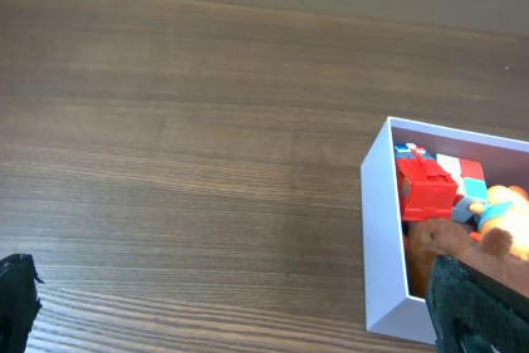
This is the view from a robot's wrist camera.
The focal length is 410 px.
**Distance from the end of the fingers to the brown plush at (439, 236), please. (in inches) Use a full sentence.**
The separation between the fingertips and the brown plush at (439, 236) measures 13.0 in.

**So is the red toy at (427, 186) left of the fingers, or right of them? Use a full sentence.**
To line up with the red toy at (427, 186), the gripper must shift right.

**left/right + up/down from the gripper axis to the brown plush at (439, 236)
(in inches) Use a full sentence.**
The sideways and vertical offset from the gripper's axis to the brown plush at (439, 236) is 7.2 in right and 6.8 in down.

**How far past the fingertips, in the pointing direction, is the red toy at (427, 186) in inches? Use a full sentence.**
Looking down the gripper's axis, the fingertips are behind the red toy at (427, 186) by 9.6 in.

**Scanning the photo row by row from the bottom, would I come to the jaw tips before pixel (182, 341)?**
No.

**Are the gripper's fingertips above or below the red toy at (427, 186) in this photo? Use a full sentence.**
The gripper's fingertips appear below the red toy at (427, 186) in the photo.

